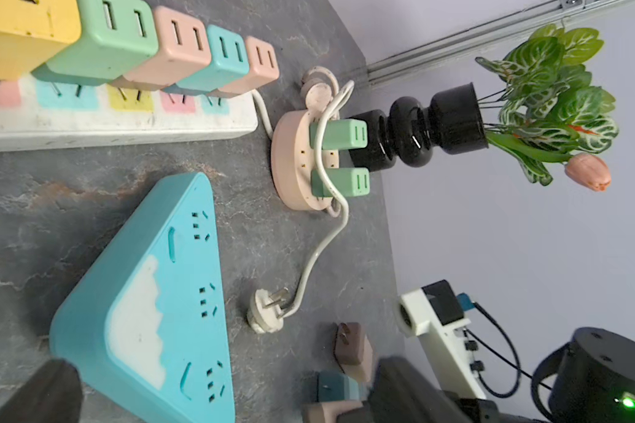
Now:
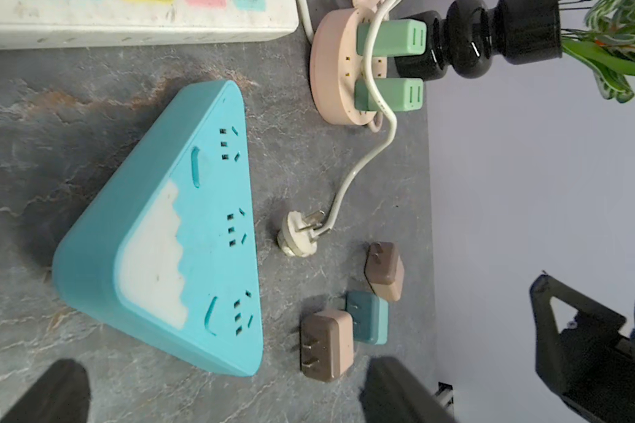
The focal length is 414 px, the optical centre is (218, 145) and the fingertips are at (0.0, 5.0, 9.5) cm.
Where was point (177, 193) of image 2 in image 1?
[157, 265]
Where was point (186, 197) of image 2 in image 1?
[164, 270]
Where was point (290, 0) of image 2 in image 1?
[249, 106]
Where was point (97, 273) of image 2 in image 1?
[90, 331]
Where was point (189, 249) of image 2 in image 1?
[167, 316]
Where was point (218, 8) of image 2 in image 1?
[189, 114]
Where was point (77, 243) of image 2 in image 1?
[71, 311]
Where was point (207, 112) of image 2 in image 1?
[181, 198]
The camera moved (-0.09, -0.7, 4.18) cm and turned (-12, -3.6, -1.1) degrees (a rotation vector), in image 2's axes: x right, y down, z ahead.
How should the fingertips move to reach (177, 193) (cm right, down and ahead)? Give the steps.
Same point in image 1: (157, 265)
Lens distortion: small, but non-square pixels can throw off triangulation
Depth by eye ≈ 16.8 cm
Right of the camera ≈ -1.7 cm
Down from the camera ≈ 1.8 cm
From the fingertips = (right, down, depth) − fingertips = (-1.7, 1.8, 16.8) − (0.0, 5.0, 9.5) = (-1.7, -3.2, 7.3) cm
Between the fingers? no
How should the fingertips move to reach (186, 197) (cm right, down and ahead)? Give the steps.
Same point in image 1: (164, 270)
Lens distortion: small, but non-square pixels can throw off triangulation
Depth by eye ≈ 17.2 cm
Right of the camera ≈ -1.3 cm
Down from the camera ≈ 2.0 cm
From the fingertips = (right, down, depth) − fingertips = (-1.3, 2.0, 17.2) − (0.0, 5.0, 9.5) = (-1.3, -3.0, 7.7) cm
Between the fingers? no
